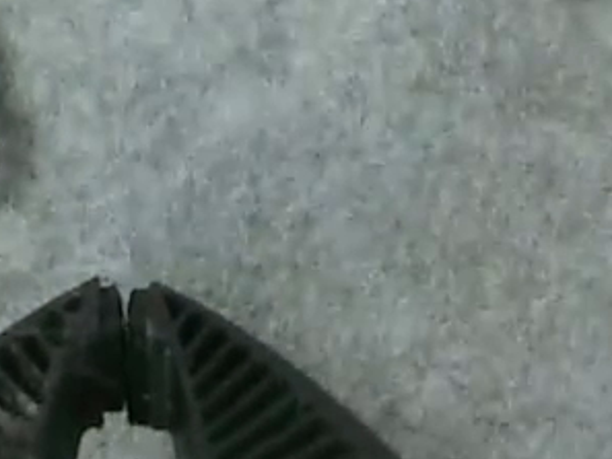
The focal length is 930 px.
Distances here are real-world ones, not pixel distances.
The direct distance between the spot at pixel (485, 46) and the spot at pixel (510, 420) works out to 56 millimetres.
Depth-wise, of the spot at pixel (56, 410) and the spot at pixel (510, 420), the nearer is the spot at pixel (56, 410).
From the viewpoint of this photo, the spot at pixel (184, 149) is 136 millimetres away.
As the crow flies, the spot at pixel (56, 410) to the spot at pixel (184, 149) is 47 millimetres.
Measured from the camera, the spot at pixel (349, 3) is 141 millimetres away.
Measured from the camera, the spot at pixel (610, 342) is 148 millimetres away.
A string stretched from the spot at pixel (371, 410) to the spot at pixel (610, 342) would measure 38 millimetres.
